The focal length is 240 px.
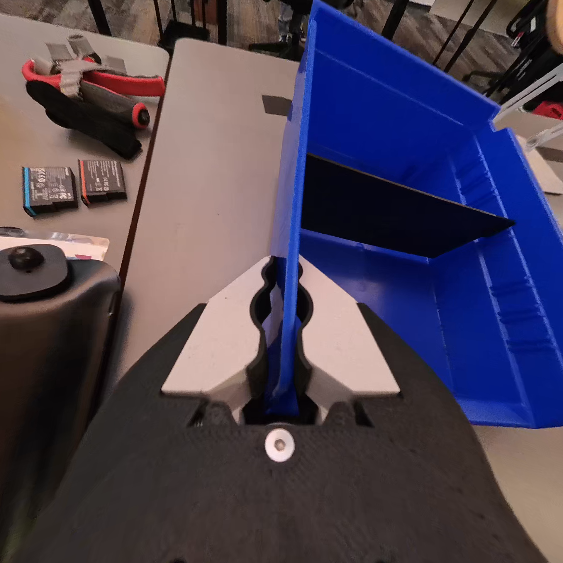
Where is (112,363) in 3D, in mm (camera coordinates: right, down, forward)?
(-130, 63, 182)

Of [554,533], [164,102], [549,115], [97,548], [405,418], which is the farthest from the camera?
[549,115]

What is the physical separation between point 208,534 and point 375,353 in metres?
0.057

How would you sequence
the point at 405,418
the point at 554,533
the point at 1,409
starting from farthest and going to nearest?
the point at 554,533 → the point at 1,409 → the point at 405,418

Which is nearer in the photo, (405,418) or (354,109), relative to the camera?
(405,418)

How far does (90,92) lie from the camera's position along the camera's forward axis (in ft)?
0.948

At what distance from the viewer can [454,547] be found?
3.7cm

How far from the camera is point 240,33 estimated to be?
1952 mm

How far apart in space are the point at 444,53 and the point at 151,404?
14.319 ft

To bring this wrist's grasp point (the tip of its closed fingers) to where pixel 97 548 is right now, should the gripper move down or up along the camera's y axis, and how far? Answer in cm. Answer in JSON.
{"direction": "down", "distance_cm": 5.8}

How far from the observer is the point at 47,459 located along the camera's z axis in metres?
0.138

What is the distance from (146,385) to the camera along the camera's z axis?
6.5 centimetres

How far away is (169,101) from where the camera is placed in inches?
12.94

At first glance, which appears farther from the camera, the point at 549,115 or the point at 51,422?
the point at 549,115

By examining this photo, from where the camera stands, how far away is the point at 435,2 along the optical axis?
3443 mm

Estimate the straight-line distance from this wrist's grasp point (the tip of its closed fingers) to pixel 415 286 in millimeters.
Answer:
169

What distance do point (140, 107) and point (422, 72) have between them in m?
0.315

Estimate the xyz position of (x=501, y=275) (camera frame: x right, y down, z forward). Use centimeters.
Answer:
(19.0, -0.5, 20.4)

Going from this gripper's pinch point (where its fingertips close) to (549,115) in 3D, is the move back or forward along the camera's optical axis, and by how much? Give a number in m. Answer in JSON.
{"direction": "forward", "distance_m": 1.776}

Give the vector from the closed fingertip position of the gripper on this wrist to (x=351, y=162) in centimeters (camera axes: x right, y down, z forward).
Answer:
(8.4, -12.7, 13.3)

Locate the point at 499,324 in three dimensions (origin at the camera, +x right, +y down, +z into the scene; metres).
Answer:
(0.182, 0.036, 0.197)

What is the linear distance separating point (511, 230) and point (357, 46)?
206mm

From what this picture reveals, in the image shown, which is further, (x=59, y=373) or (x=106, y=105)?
(x=106, y=105)

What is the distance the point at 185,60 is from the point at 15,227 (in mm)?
356

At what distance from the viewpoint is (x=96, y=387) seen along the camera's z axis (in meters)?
0.162

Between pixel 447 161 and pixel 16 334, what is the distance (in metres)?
0.416

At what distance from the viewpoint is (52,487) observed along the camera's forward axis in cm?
13.5
